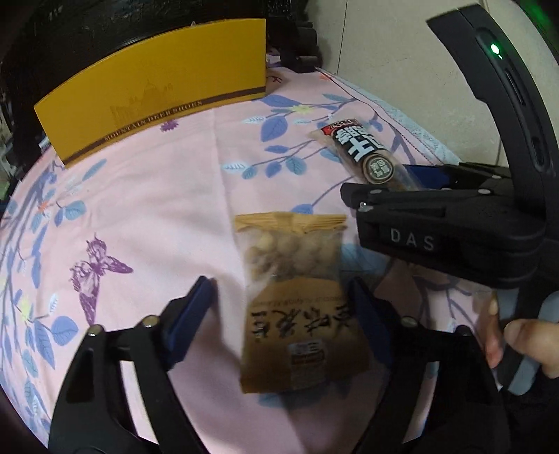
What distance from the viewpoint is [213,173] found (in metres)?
0.17

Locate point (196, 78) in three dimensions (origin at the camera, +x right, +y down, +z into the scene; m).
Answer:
(-0.101, -0.176, 0.205)

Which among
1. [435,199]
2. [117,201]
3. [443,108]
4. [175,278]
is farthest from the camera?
[443,108]

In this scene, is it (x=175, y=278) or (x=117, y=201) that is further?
(x=117, y=201)

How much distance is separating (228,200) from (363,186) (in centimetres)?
9.7

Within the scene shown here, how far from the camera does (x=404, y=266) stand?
0.413 ft

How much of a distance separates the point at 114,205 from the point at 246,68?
0.22 metres

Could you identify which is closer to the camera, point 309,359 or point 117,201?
point 309,359

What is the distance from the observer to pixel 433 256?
0.06 metres

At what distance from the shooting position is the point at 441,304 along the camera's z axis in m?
0.11

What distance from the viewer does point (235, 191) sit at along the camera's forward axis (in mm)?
163

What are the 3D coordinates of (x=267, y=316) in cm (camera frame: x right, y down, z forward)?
(-0.5, 4.1, 8.7)

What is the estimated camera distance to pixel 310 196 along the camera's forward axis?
161 mm

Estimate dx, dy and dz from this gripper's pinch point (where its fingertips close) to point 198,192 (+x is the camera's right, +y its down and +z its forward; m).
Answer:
(-0.064, -0.059, 0.032)

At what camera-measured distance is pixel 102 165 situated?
0.19 meters

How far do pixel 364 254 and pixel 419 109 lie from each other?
0.859ft

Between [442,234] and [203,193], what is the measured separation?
15.8 centimetres

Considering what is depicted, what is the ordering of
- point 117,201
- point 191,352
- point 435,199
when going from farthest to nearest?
point 117,201, point 191,352, point 435,199

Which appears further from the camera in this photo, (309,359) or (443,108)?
(443,108)

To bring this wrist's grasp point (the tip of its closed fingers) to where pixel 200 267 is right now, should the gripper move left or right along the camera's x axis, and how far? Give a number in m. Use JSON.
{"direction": "left", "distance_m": 0.049}

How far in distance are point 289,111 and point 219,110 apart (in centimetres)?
9.1

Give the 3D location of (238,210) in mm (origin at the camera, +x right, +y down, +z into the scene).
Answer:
(-29, -8, 152)

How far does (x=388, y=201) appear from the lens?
0.09m

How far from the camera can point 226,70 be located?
21.4 centimetres

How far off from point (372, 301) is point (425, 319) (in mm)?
61

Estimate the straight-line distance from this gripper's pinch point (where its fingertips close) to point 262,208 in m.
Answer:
0.05

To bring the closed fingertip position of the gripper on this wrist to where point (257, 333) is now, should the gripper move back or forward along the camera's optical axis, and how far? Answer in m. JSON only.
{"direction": "back", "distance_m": 0.046}
